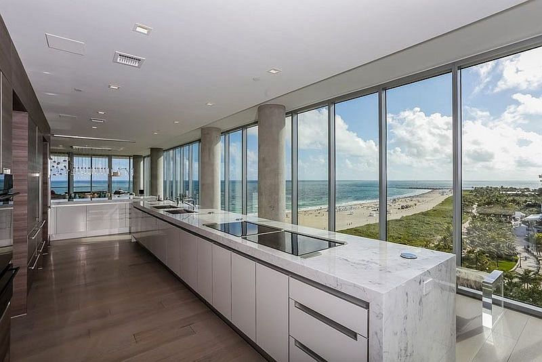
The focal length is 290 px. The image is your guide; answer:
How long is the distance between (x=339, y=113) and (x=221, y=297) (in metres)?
3.77

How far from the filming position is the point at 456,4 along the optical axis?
6.77 ft

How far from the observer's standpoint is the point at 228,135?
8375 millimetres

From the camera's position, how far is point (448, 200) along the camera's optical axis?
3.70 m

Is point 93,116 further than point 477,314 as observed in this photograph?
Yes

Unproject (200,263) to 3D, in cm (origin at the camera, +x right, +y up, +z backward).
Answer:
(-78, -91, -319)

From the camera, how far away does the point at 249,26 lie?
7.64 feet

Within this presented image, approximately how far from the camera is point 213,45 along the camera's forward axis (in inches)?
105

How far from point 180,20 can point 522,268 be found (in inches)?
165

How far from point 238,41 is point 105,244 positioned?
5.74 metres

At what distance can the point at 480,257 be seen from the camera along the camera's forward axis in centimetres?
343

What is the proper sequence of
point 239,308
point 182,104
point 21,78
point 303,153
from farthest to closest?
point 303,153
point 182,104
point 21,78
point 239,308

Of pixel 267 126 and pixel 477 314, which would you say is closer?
pixel 477 314

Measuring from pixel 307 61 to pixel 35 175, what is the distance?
372 cm

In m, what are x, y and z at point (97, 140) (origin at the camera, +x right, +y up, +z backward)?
(-5.31, 1.23, -8.79)

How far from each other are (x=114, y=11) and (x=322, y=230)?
251 centimetres

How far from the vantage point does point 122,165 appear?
51.4ft

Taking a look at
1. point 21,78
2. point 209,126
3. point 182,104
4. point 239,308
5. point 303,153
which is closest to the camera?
point 239,308

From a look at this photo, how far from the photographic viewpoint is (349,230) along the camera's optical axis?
196 inches

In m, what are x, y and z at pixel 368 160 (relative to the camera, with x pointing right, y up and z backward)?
(1.58, 0.34, -4.69)

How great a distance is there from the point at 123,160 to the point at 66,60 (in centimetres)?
1390

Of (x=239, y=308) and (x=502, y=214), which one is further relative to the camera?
(x=502, y=214)

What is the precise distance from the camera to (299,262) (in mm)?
1837
